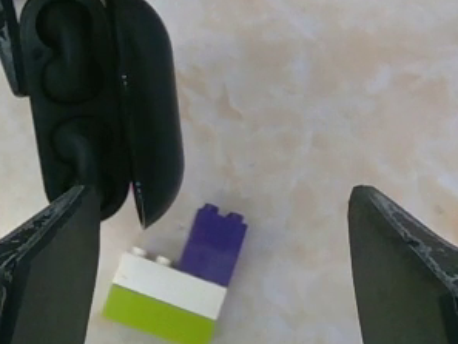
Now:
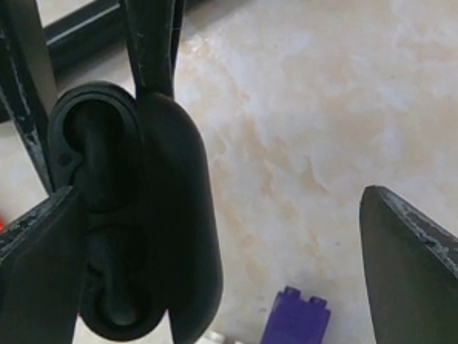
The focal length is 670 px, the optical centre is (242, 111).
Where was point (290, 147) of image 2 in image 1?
[207, 74]
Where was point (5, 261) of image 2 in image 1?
on the gripper
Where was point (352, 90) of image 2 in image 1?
[266, 21]
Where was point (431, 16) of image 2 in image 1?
out of view
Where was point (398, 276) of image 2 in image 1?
on the gripper
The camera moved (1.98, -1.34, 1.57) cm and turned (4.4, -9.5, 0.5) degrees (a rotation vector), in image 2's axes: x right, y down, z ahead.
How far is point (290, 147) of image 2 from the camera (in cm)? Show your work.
Match in image 1: (207, 74)
Lens distortion: small
Corrected for the turn = (207, 74) rotated by (-4.4, 9.5, -0.5) degrees = (318, 125)
Parallax in x = 318 - 290 = 28 px
Pixels from centre = 318 - 242 = 76 px
Depth = (focal length · move right - pixels from centre · move ahead) / parallax = (670 · 1.98 - 76 · 1.57) / 28 = (1326.6 - 119.32) / 28 = 1207.28 / 28 = 43.1 cm
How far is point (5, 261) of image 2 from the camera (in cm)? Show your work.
Match in image 1: it moves with the camera, so can't triangulate
Estimated depth ≈ 9.8 cm
